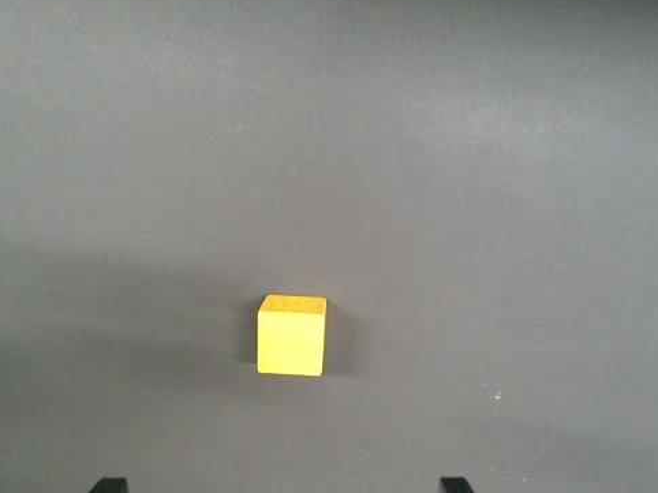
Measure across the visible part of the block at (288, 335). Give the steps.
Actual size ≈ 5.3 cm
Edge pixels: (255, 335), (325, 335)
Apparent size = 325 - 255 = 70 px
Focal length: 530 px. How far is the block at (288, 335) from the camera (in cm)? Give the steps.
Depth = focal length · actual size / apparent size = 530 · 5.3 / 70 = 40.1 cm
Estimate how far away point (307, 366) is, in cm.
40.7
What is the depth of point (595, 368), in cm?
44.7
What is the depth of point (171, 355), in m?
0.462
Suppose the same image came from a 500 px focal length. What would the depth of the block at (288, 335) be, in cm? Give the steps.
Depth = focal length · actual size / apparent size = 500 · 5.3 / 70 = 37.9 cm
